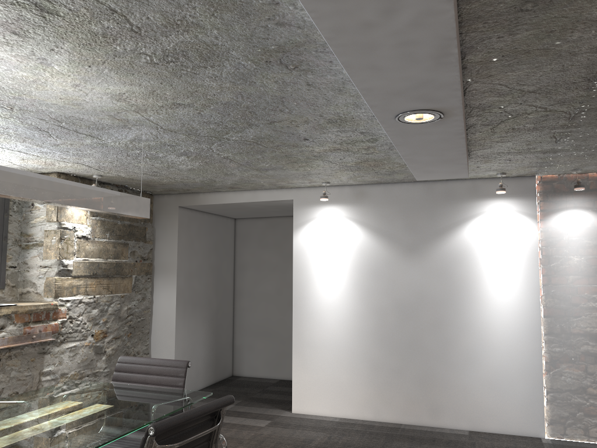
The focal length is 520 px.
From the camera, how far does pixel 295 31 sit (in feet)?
5.76

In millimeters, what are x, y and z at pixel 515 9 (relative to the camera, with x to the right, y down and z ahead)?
(670, -665, 1600)

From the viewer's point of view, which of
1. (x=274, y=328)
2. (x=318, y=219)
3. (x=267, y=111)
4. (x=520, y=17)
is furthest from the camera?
(x=274, y=328)

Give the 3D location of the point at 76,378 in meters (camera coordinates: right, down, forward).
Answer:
(-1.89, 1.31, 4.40)

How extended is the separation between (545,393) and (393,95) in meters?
3.23

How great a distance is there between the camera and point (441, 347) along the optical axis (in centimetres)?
450

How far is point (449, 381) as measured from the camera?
4.46 m

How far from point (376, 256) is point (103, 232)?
2536mm

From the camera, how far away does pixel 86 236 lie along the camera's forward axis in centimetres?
455

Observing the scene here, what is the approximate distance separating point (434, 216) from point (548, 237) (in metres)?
1.09

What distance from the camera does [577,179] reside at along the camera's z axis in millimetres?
2614

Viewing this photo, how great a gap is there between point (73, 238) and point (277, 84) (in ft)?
9.61

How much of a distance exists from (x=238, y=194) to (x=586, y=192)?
3.47 meters

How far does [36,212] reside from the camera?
14.2 feet

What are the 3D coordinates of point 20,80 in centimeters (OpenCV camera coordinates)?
(-120, -62, 222)

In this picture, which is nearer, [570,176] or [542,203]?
[570,176]

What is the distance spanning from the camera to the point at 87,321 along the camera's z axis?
14.9 ft

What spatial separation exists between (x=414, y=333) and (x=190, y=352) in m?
2.48

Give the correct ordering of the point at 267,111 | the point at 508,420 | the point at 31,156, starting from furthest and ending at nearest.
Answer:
the point at 508,420
the point at 31,156
the point at 267,111

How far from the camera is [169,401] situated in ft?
8.17

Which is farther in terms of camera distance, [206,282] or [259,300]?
[259,300]

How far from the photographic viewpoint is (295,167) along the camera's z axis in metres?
4.06

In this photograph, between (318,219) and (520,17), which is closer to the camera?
(520,17)
